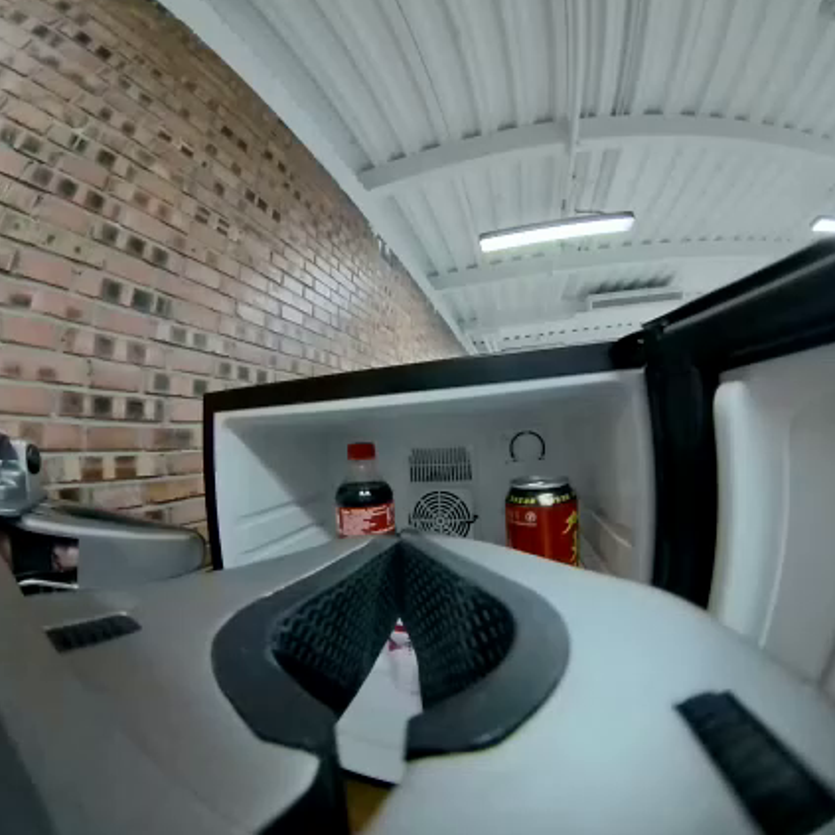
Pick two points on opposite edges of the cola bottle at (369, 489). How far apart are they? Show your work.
Physical size: about 5.2 cm
Edge pixels: (338, 489), (389, 489)
Size in the image = 389 - 338 = 51 px
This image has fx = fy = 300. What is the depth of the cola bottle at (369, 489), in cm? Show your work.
Depth = focal length * physical size / size in the image = 300 * 5.2 / 51 = 30.6 cm
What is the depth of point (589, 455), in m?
0.260
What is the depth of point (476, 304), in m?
3.483
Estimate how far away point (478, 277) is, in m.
2.862
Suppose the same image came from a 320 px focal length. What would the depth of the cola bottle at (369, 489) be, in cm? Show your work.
Depth = focal length * physical size / size in the image = 320 * 5.2 / 51 = 32.6 cm
